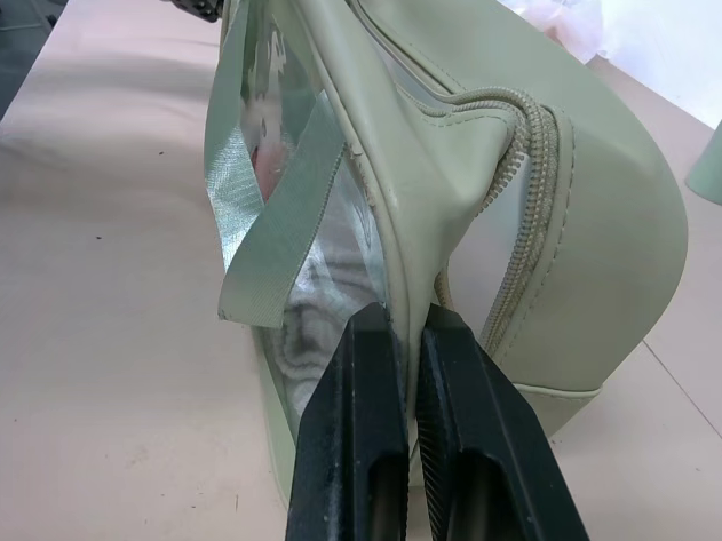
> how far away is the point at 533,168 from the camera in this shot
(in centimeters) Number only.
8.9
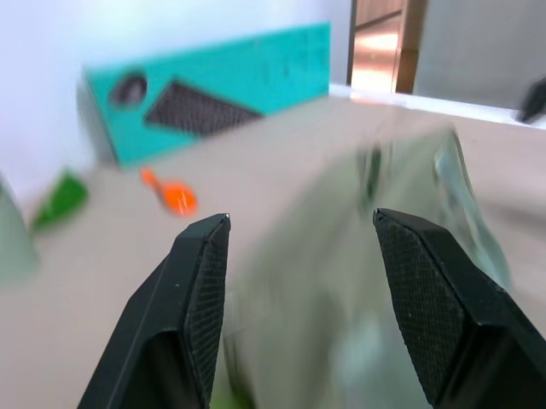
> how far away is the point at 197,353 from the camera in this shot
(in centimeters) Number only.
6.3
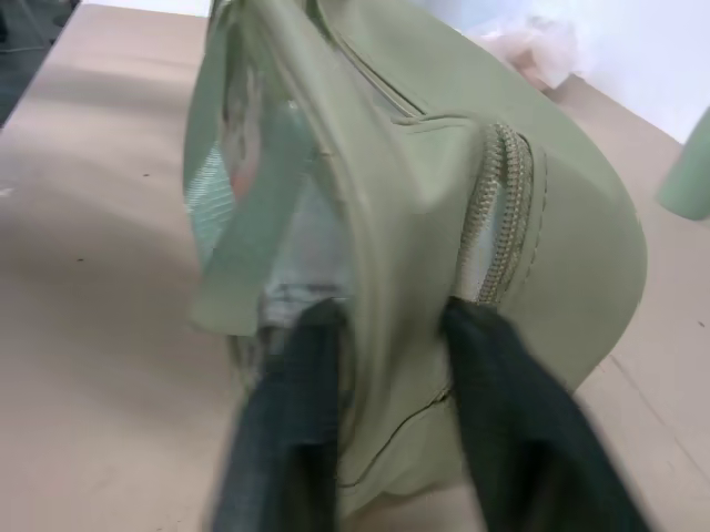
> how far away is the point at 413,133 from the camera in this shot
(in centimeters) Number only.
10.1
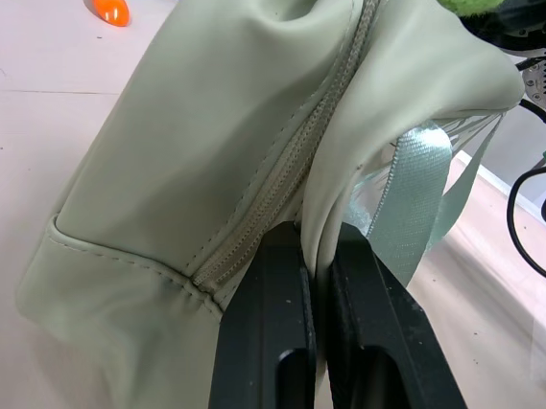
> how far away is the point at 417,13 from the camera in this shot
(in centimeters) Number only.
8.4
